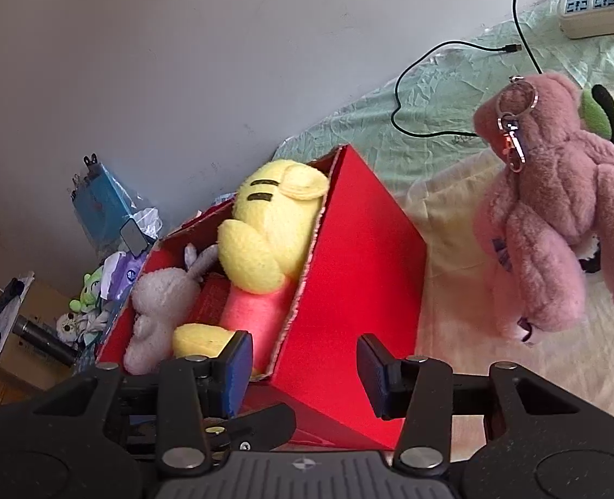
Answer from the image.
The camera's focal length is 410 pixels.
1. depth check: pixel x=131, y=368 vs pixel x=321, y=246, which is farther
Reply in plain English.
Of pixel x=131, y=368 and pixel x=321, y=246, the camera is farther from pixel x=131, y=368.
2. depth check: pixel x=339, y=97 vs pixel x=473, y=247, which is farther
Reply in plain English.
Of pixel x=339, y=97 and pixel x=473, y=247, the camera is farther from pixel x=339, y=97.
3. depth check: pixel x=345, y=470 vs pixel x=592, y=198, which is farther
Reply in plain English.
Of pixel x=345, y=470 and pixel x=592, y=198, the camera is farther from pixel x=592, y=198.
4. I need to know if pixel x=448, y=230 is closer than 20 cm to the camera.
No
